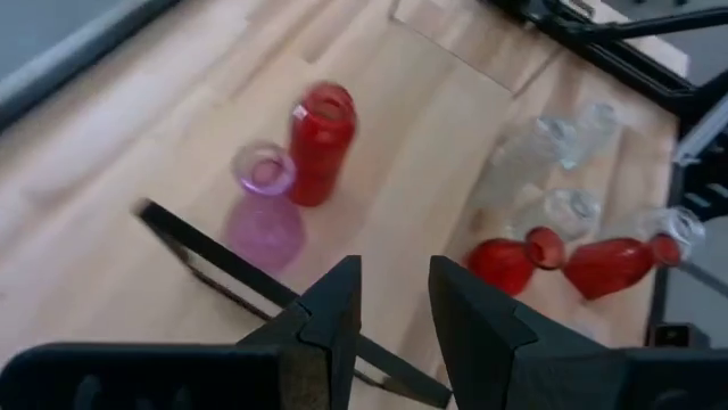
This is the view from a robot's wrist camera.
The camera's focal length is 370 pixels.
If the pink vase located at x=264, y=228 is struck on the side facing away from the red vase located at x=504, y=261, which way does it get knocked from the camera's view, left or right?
right
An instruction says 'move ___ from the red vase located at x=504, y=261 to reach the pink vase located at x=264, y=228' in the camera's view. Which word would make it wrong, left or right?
right
